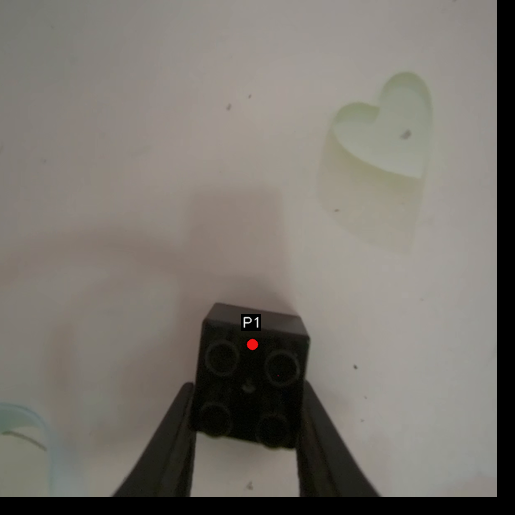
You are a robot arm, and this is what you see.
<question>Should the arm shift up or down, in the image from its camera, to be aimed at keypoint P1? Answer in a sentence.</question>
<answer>In the wrist camera frame, the gripper points at keypoint P1 by going up.</answer>
